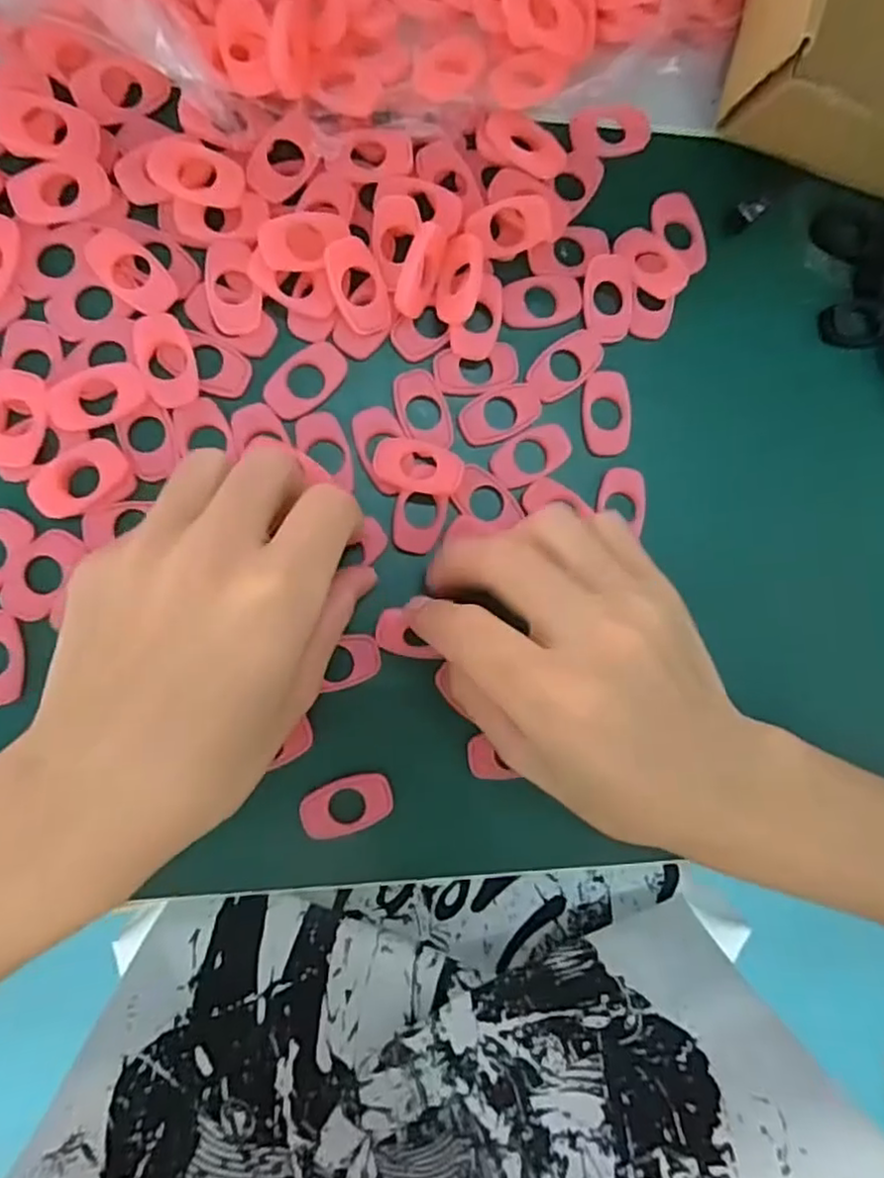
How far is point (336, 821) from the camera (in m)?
0.240
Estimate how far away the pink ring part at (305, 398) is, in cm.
24.6
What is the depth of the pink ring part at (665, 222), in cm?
26.6
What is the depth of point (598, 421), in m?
0.258
